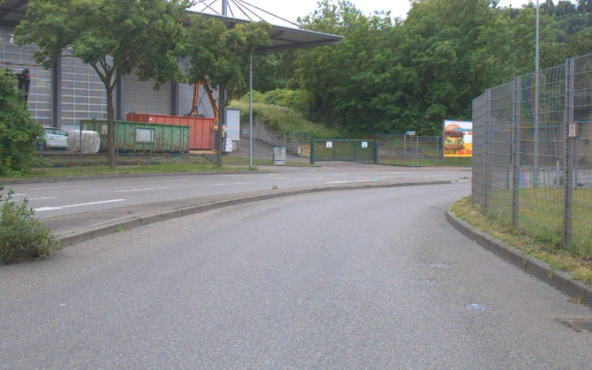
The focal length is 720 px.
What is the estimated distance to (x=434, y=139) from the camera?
2399 inches

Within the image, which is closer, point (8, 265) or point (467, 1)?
point (8, 265)

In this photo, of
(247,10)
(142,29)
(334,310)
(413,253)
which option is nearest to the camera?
(334,310)

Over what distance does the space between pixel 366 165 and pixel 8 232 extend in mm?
44328

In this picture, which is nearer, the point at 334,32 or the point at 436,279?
the point at 436,279

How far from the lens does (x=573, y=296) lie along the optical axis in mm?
7626

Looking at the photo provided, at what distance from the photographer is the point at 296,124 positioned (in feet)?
225

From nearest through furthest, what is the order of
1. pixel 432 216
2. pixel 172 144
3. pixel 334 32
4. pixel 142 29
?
pixel 432 216 → pixel 142 29 → pixel 172 144 → pixel 334 32

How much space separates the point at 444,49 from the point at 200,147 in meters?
21.5

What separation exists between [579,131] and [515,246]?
2041mm

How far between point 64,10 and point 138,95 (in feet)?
66.8

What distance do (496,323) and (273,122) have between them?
63.3 metres

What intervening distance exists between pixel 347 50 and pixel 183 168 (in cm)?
3019

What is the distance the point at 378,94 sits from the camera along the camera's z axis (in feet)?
219

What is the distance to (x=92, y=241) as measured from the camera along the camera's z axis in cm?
1130

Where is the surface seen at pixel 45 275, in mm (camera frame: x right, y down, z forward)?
(-2877, 991, 8465)

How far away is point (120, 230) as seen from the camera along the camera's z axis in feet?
40.9

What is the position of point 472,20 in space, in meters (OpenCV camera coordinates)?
(15.36, -13.62, 62.04)

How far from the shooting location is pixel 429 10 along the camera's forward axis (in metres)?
65.8

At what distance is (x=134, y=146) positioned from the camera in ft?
139

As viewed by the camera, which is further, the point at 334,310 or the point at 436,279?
the point at 436,279

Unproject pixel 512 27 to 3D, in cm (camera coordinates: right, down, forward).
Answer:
(1843, -1278, 6063)

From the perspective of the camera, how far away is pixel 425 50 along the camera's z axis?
207ft
